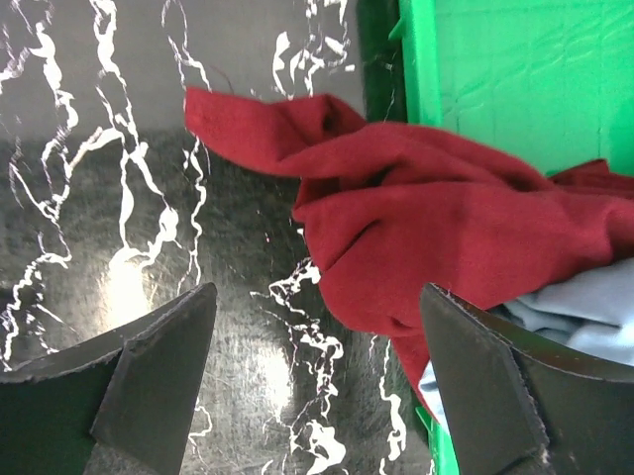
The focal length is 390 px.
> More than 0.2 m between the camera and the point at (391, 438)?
yes
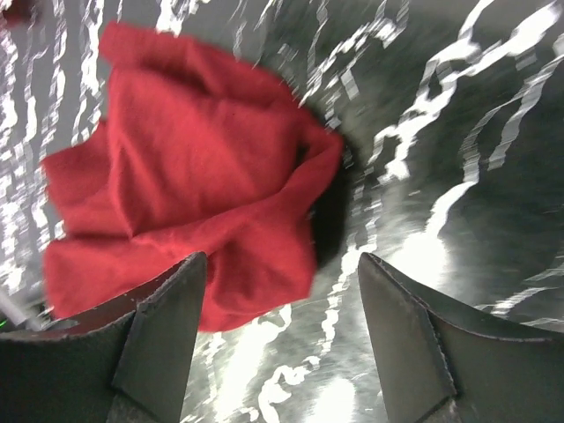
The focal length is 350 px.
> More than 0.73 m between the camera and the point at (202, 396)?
no
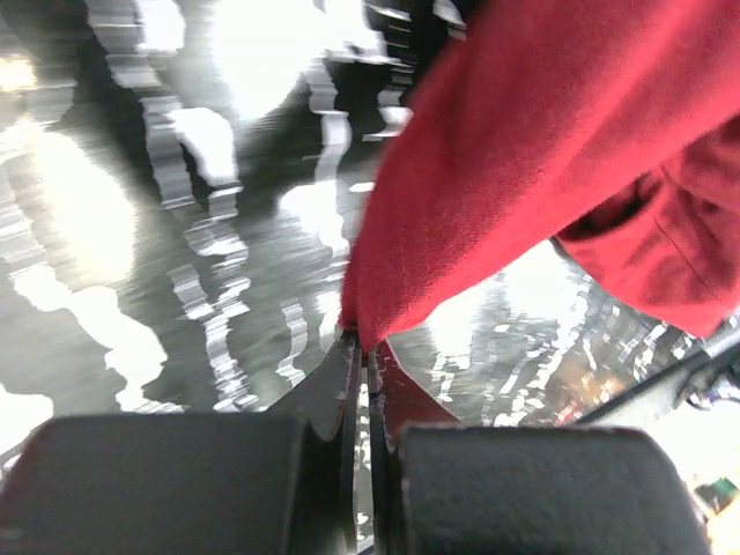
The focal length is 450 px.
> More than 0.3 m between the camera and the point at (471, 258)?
no
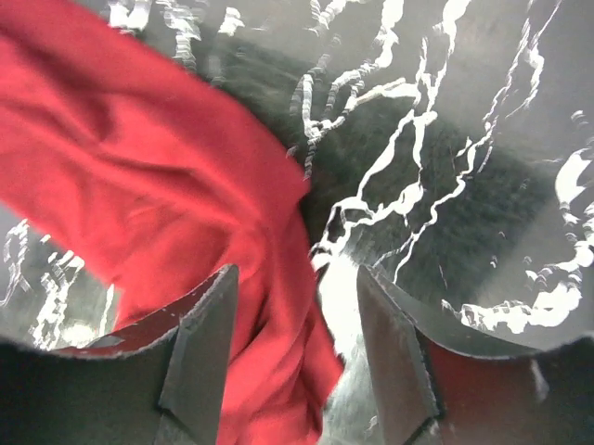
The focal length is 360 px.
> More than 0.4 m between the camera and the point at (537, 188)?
no
